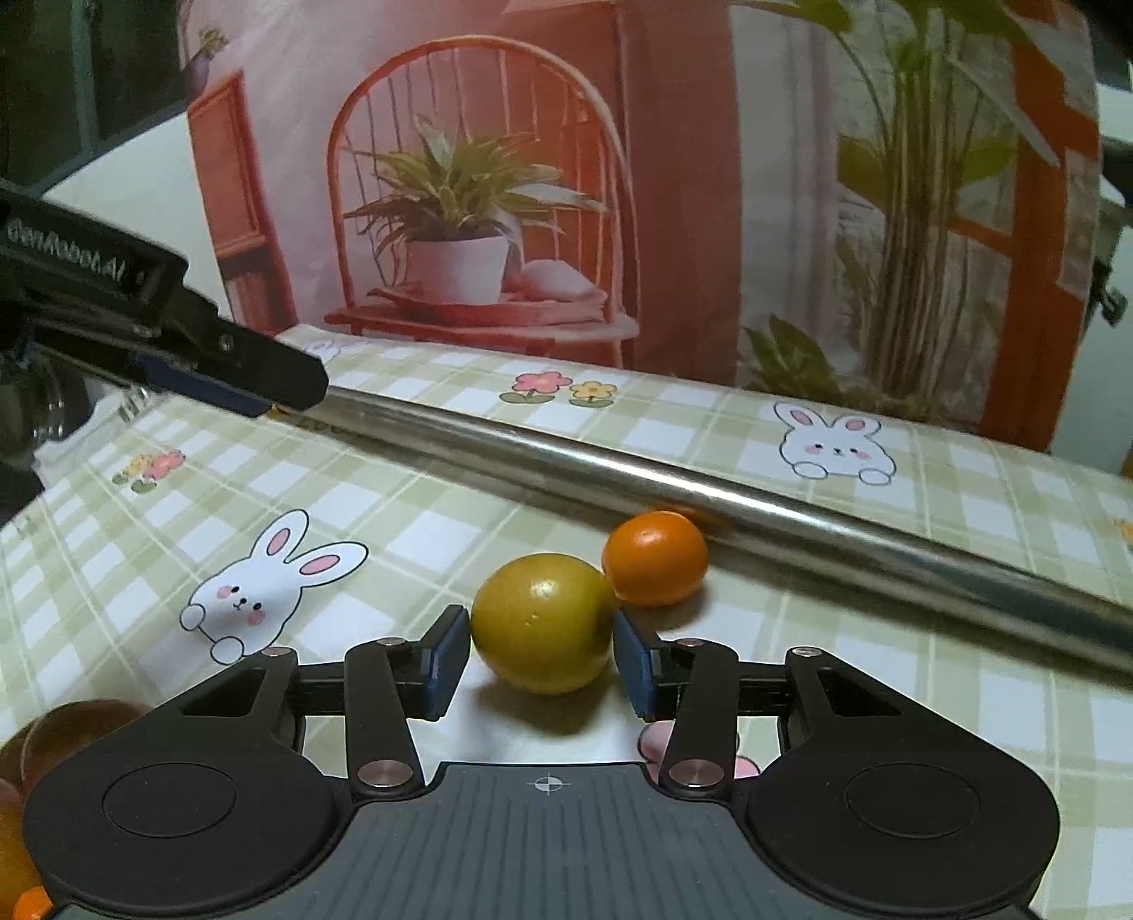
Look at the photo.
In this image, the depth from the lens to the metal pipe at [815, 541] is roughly 18.0 cm.
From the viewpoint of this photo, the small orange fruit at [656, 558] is 18.1 cm away.
